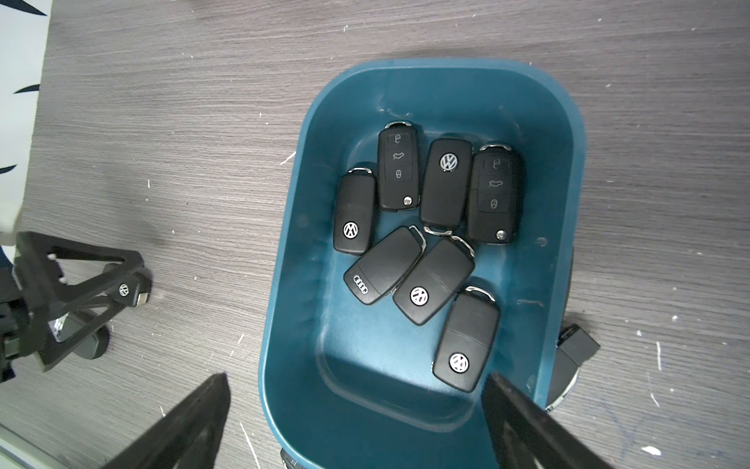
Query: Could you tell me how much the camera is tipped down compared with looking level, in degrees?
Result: 75
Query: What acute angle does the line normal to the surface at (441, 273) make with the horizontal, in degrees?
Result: 87
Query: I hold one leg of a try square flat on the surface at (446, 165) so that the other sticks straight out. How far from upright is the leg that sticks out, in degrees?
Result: 3
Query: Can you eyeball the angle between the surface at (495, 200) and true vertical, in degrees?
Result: 89
